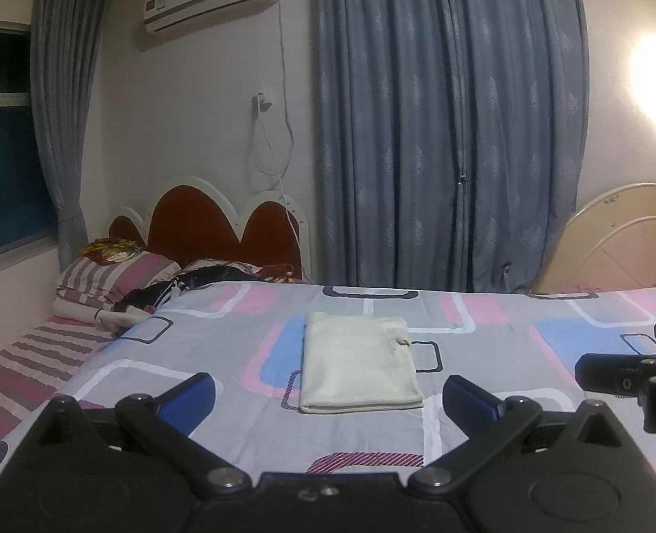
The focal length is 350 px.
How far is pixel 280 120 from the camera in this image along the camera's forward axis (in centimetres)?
175.9

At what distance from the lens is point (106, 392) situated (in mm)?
464

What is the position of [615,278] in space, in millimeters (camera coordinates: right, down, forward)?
(1664, 31, 1525)

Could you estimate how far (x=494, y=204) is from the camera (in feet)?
5.101

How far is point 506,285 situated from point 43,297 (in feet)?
8.327

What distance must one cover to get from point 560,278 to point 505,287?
1.265 feet

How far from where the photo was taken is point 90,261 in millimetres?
1567

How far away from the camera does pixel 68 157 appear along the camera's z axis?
1.617 m

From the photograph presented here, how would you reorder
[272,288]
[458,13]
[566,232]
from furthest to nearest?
[566,232]
[458,13]
[272,288]

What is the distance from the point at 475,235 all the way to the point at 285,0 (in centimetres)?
164.1

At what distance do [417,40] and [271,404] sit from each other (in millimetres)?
1720

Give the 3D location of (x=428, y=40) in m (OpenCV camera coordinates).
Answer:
(0.486, -1.131, 1.423)

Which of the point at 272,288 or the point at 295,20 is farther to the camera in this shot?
the point at 295,20

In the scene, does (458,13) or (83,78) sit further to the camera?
(83,78)

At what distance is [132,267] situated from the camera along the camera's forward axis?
1565mm

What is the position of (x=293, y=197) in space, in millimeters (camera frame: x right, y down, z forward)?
(-183, -366, 1845)

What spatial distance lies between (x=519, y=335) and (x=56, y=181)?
226.6cm

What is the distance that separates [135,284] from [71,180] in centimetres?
90.7

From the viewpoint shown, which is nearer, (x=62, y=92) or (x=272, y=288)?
(x=272, y=288)

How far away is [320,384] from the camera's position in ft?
1.592

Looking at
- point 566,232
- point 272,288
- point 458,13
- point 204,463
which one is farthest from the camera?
point 566,232

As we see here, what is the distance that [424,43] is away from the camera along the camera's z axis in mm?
1432

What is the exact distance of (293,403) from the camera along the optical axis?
478mm
